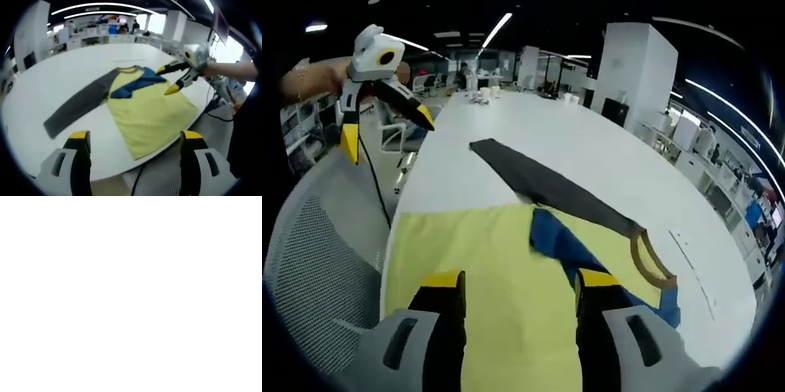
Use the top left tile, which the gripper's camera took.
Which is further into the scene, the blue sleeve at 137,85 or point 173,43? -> point 173,43
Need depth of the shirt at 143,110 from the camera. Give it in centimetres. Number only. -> 30.7
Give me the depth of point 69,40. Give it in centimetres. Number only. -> 136.7
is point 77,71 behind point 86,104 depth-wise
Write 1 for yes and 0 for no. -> 1
